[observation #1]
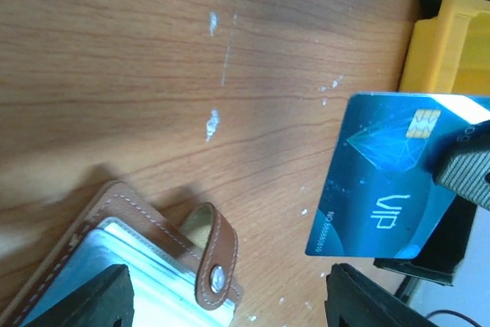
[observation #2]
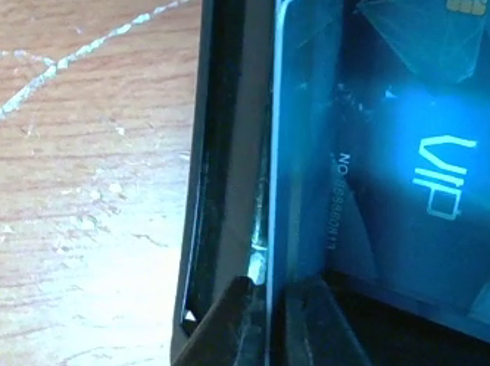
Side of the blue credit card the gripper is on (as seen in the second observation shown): left
